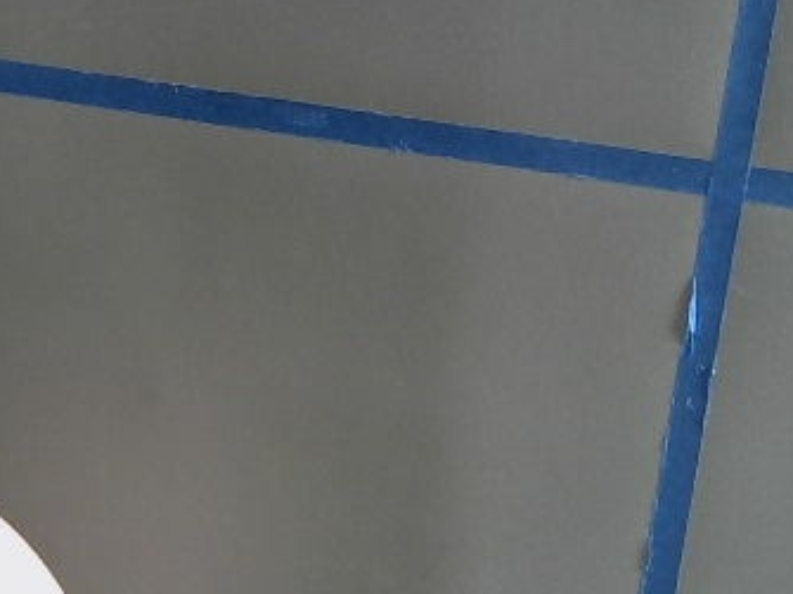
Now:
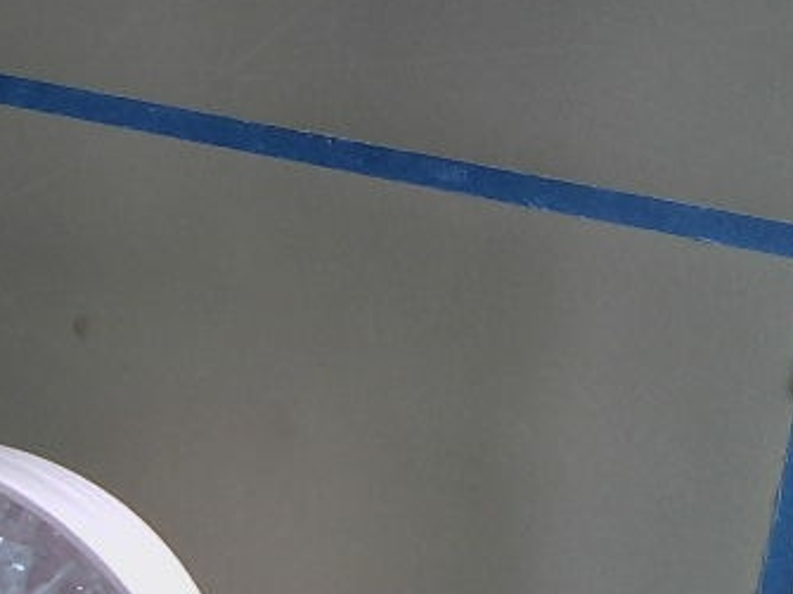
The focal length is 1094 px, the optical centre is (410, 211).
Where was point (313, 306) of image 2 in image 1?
[170, 268]
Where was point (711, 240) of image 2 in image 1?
[585, 176]
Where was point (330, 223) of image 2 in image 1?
[182, 178]
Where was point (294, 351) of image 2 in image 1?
[153, 317]
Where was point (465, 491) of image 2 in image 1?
[341, 454]
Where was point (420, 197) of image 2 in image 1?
[277, 145]
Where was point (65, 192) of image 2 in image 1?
out of view
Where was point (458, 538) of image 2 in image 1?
[336, 503]
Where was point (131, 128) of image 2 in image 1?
out of view
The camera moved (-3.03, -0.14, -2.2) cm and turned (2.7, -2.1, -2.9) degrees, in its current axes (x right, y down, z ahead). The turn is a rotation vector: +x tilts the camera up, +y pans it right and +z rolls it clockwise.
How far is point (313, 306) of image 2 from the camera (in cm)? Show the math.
Same point in image 1: (170, 268)
Lens distortion: small
With the camera's turn undone = (170, 268) rotated by (-2.7, 2.1, 2.9) degrees = (207, 308)
Parallax in x = 207 - 313 = -106 px
Pixels from centre = 207 - 410 = -203 px
Depth = (focal length × move right - pixels from centre × move ahead) / parallax = (1094 × (-3.03) - (-203) × (-2.2)) / (-106) = (-3314.82 - 446.6) / (-106) = -3761.42 / (-106) = 35.5 cm
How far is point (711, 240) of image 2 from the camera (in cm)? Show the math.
Same point in image 1: (585, 176)
Lens distortion: small
With the camera's turn undone = (585, 176) rotated by (-2.7, 2.1, 2.9) degrees = (627, 237)
Parallax in x = 627 - 711 = -84 px
Pixels from centre = 627 - 410 = 217 px
Depth = (focal length × move right - pixels from centre × move ahead) / parallax = (1094 × (-3.03) - 217 × (-2.2)) / (-84) = (-3314.82 - (-477.4)) / (-84) = -2837.42 / (-84) = 33.8 cm
